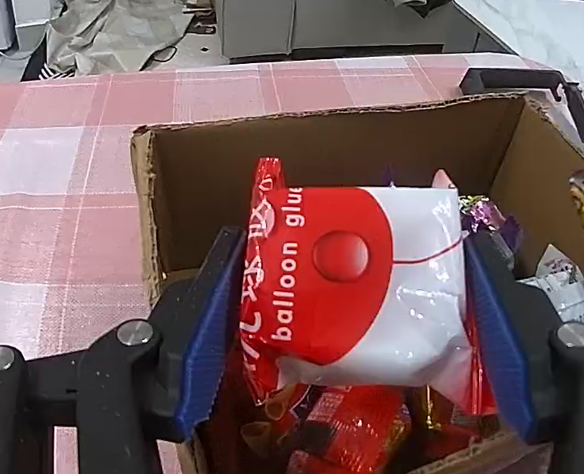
**Pixel (x=474, y=392) — depth?**
roughly 95 millimetres

**Depth-wise, the open brown cardboard box located at (x=338, y=131) or pixel (x=143, y=109): which comes first?**
the open brown cardboard box located at (x=338, y=131)

**Verify: pixel (x=407, y=43) has smaller depth from the camera than pixel (x=548, y=187).**
no

**In this picture, how far from the camera is pixel (x=187, y=192)?**
roughly 274 millimetres

**I'd like to know which is nearer the camera: pixel (x=271, y=126) or pixel (x=413, y=359).**
pixel (x=413, y=359)

